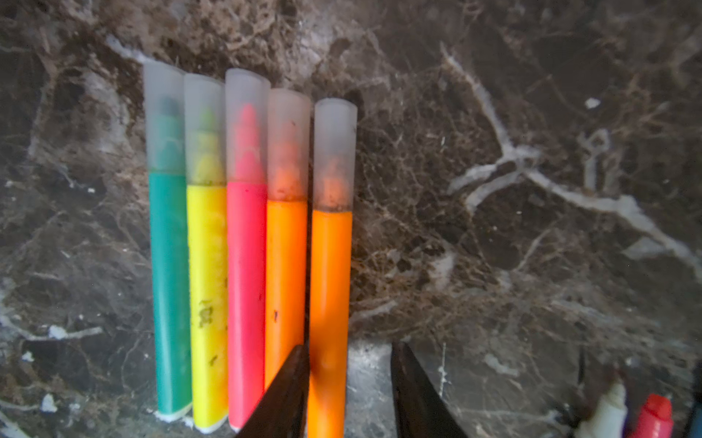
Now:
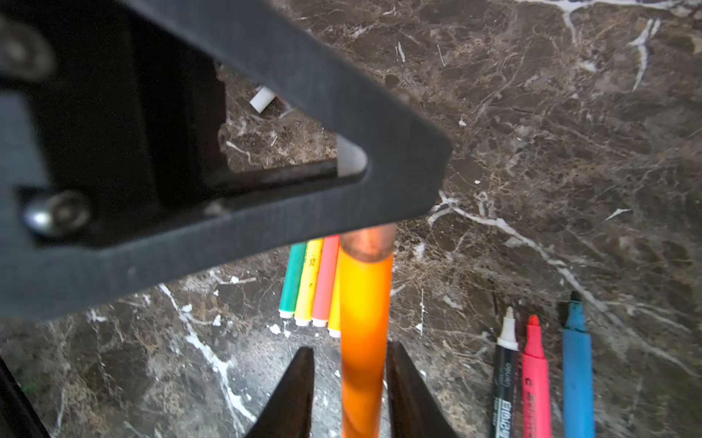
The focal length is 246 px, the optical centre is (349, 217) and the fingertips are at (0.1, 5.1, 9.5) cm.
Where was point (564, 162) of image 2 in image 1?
out of view
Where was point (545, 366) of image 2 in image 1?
out of view
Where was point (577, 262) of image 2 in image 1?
out of view
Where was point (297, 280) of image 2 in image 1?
[184, 350]
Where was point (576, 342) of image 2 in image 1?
out of view
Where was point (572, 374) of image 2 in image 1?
out of view
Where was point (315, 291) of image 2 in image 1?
[225, 368]
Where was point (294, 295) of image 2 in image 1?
[183, 379]
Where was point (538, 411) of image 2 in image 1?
out of view
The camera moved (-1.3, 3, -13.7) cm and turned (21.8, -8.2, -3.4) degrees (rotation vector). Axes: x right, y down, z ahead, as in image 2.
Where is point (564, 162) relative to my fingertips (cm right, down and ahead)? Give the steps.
Same point in image 1: out of view, so can't triangulate
Estimated depth ~ 20.7 cm
Right of the camera ~ 18.1 cm
Down from the camera ~ -4.3 cm
Offset = (right, down, depth) - fingertips = (18.1, -4.3, 20.7) - (0.1, 5.1, 9.5) = (18.0, -9.4, 11.2) cm
Would closing now pinch that exact spot? no
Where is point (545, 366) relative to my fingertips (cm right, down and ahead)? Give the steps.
Same point in image 1: out of view, so can't triangulate
Estimated depth ~ 16.8 cm
Right of the camera ~ 13.4 cm
Down from the camera ~ 9.5 cm
Offset = (right, down, depth) - fingertips = (13.4, 9.5, 16.8) - (0.1, 5.1, 9.5) = (13.3, 4.4, 7.3) cm
Would closing now pinch that exact spot? no
